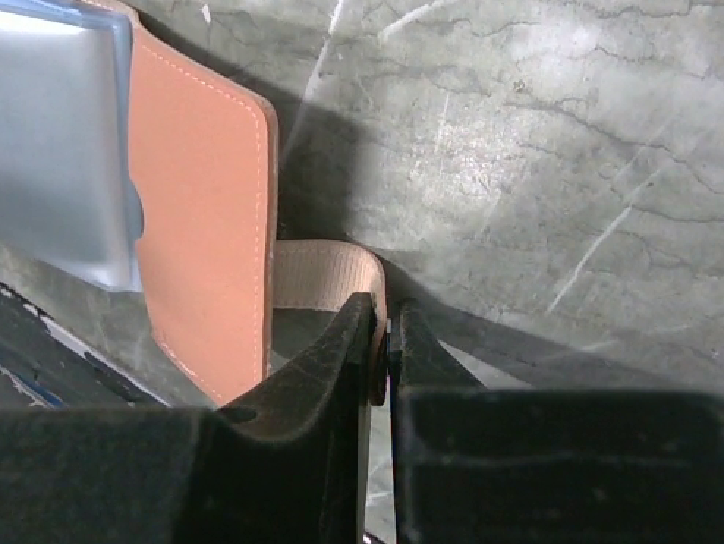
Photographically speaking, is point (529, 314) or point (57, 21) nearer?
point (529, 314)

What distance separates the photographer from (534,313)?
13.0 centimetres

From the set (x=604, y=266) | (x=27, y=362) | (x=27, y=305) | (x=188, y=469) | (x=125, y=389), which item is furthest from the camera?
(x=27, y=362)

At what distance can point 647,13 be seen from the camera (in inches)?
3.58

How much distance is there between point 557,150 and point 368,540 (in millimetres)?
78

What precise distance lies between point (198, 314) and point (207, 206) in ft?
0.13

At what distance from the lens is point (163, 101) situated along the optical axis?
0.474 ft

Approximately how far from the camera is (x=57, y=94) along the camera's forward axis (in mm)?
168

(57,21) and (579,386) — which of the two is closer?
(579,386)

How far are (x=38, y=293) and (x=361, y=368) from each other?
249mm

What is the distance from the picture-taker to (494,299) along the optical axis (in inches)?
5.33

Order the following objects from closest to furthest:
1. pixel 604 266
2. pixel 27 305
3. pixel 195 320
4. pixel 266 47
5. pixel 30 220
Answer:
pixel 604 266 → pixel 266 47 → pixel 195 320 → pixel 30 220 → pixel 27 305

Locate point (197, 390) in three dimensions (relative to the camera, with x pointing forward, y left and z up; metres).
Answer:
(0.239, 0.065, -0.047)

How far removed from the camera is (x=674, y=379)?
0.12 m

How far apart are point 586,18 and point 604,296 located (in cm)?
5.6

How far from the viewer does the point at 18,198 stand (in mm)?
201

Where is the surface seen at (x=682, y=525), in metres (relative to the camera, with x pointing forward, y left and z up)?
(0.029, -0.017, -0.013)

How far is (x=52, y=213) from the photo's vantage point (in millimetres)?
198

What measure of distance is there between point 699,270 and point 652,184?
1.9 centimetres

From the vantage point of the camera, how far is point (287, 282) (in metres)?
0.16

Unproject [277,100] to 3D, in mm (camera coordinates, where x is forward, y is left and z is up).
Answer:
(147, 21, 44)

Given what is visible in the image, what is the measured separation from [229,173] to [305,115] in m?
0.03

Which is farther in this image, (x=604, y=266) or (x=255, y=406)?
(x=604, y=266)
